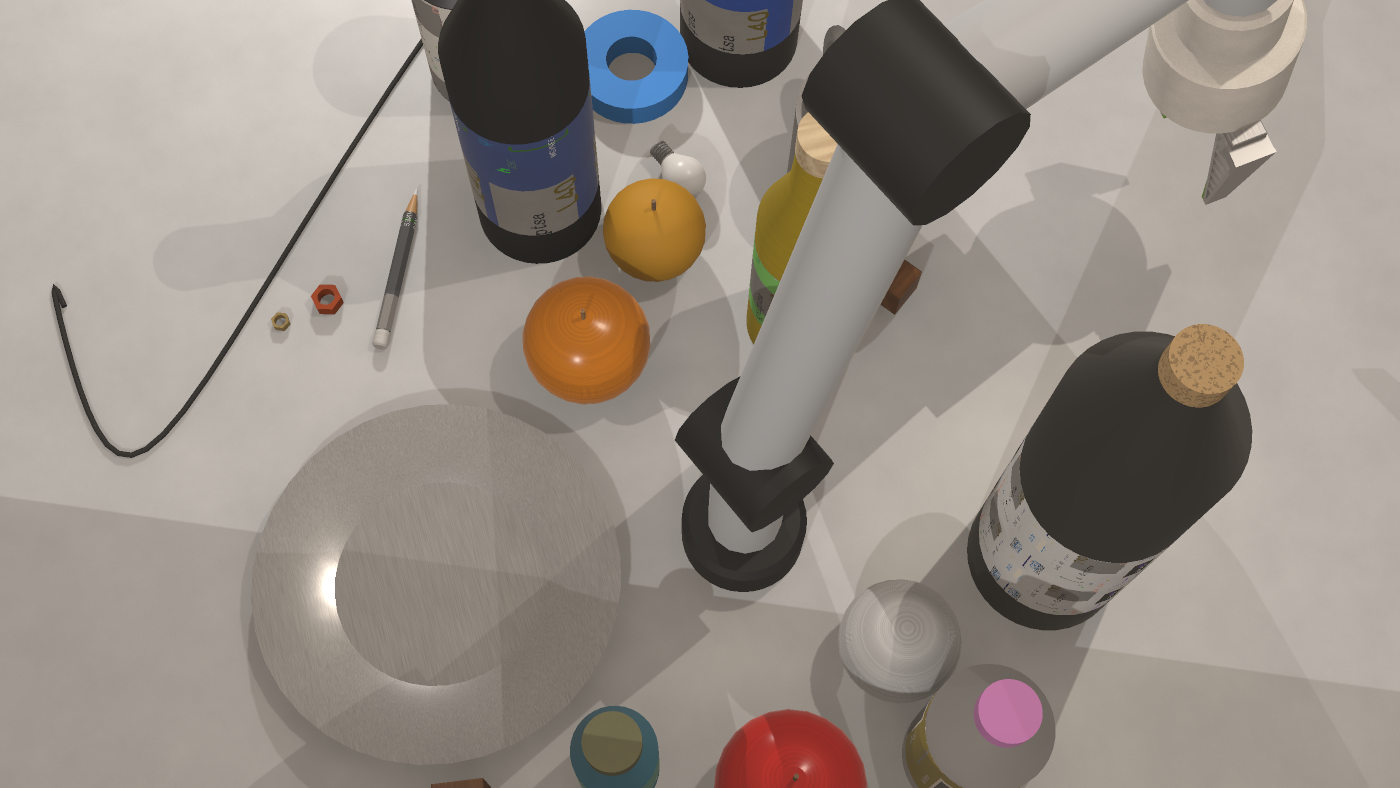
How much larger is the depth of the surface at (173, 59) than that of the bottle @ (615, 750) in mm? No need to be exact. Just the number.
242
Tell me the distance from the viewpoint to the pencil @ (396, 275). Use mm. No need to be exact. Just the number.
994
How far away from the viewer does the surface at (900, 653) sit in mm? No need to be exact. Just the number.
863
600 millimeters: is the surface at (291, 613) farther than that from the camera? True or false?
True.
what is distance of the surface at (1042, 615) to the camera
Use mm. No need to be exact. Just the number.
902
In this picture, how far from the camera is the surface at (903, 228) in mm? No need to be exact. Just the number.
596
